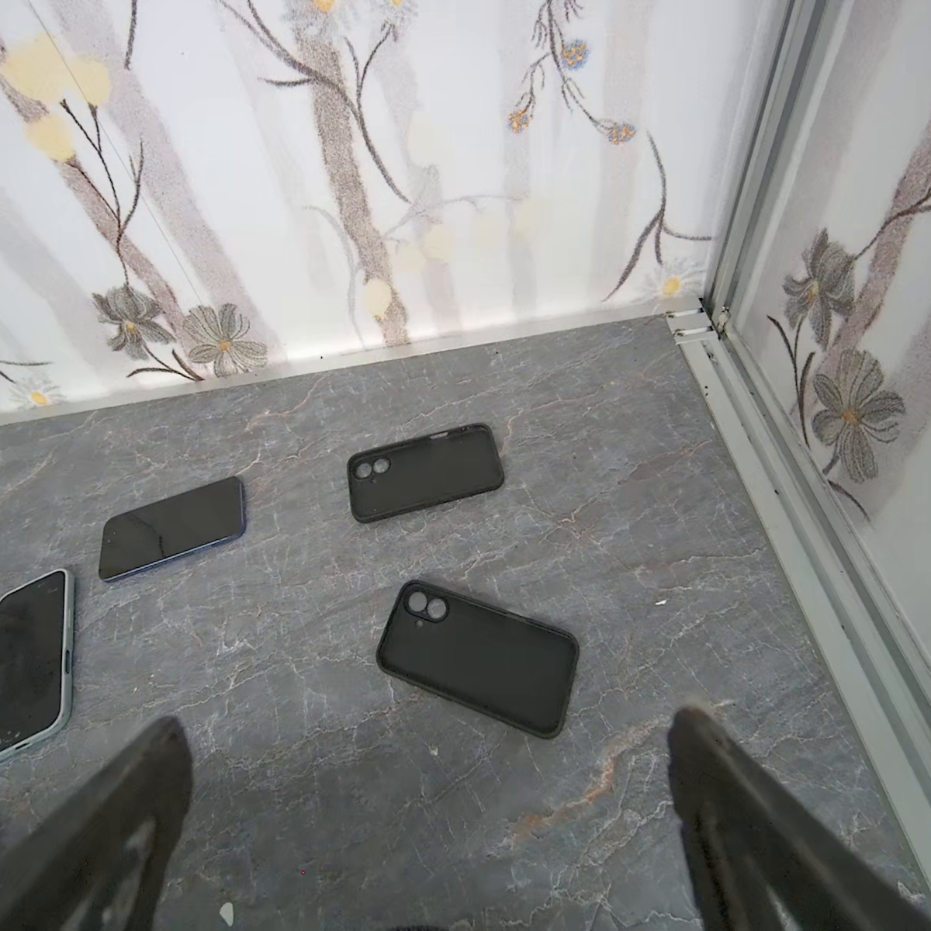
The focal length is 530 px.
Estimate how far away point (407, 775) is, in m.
0.376
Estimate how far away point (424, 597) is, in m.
0.450
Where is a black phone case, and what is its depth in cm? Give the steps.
Pixel: (480, 656)
Edges: (388, 618), (571, 691)
Apparent size = √((571 - 388)² + (691 - 618)²) = 197 px
Real size ≈ 15.2 cm
Depth = focal length · real size / apparent size = 530 · 15.2 / 197 = 40.9 cm
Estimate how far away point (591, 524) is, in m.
0.461
